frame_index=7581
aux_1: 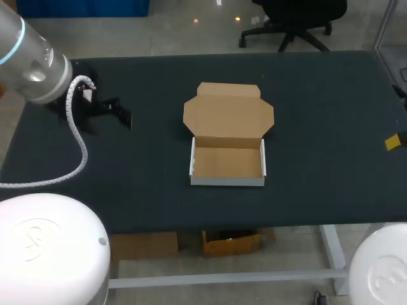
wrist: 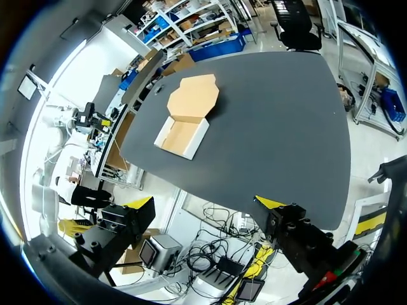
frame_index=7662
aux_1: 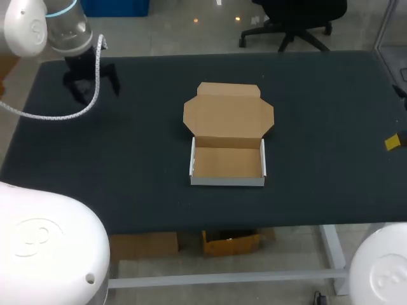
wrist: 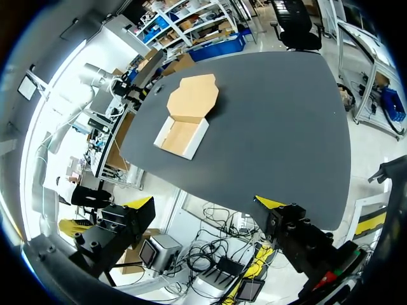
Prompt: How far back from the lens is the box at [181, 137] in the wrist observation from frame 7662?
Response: Approx. 51.5 centimeters

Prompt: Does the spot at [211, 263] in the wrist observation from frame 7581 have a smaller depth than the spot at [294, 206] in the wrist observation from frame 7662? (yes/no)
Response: No

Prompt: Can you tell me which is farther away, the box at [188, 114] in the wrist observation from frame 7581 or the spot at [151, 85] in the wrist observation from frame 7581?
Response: The spot at [151, 85] in the wrist observation from frame 7581

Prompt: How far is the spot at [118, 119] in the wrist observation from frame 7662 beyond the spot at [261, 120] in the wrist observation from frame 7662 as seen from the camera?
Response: Approx. 97.4 centimeters

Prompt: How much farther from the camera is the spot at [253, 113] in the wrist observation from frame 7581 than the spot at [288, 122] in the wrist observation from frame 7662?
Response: 7.2 centimeters

